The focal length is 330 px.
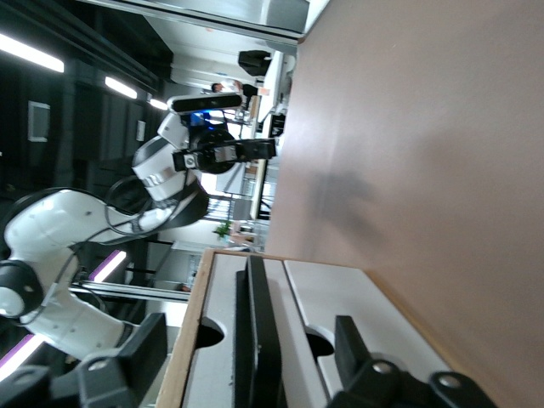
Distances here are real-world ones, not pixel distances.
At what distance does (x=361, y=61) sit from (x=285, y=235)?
0.59 metres

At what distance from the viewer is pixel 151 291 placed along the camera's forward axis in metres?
1.48

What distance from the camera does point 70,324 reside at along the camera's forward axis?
28.81 inches

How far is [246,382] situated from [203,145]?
0.41 meters

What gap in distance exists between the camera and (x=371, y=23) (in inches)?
21.02

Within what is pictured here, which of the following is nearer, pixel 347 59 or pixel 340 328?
pixel 340 328

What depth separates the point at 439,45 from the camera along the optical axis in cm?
32.9

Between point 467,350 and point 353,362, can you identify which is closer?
point 353,362

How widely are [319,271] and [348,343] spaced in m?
0.25

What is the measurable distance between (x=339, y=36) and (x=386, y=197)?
0.48 metres

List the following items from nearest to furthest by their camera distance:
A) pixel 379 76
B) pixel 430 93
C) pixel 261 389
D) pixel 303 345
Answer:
1. pixel 261 389
2. pixel 303 345
3. pixel 430 93
4. pixel 379 76

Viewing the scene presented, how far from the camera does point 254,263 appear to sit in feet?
0.91

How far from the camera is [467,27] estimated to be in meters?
0.29

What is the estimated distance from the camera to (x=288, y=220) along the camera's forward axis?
100.4 cm

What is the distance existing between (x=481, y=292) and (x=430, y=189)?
109 mm

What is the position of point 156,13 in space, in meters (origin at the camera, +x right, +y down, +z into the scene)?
(-0.435, -0.713, 1.209)

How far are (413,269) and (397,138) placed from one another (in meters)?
0.16

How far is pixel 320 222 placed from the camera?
65.7cm

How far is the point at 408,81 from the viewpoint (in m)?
0.38

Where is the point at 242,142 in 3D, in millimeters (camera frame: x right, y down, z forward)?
(-51, -101, 528)

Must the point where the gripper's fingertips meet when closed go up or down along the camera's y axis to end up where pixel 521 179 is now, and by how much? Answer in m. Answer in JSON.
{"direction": "up", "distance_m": 0.076}

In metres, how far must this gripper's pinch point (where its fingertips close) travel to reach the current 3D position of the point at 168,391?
0.06

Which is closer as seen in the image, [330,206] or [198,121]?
[198,121]

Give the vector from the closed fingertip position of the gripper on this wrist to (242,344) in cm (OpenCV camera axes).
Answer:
(-0.9, 2.8, 4.2)

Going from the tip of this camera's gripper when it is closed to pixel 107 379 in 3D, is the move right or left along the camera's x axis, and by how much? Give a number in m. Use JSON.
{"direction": "left", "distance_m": 0.041}

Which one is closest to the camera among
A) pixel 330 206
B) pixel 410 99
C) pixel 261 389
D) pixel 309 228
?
pixel 261 389

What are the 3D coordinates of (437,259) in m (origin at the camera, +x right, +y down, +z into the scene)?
(0.142, 0.047, 0.285)
